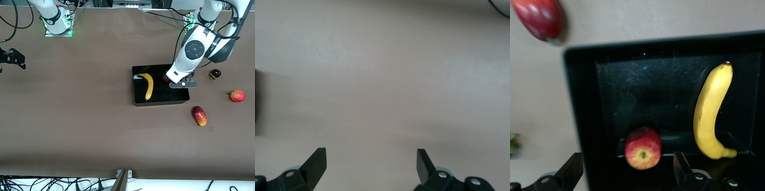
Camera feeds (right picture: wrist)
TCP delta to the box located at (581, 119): Left: 8 cm, up: 2 cm and forward: 7 cm.
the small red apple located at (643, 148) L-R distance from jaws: Right: 2 cm.
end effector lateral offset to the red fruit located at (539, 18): Left: 14 cm.
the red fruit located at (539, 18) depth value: 23 cm.
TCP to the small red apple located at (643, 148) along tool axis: 10 cm.
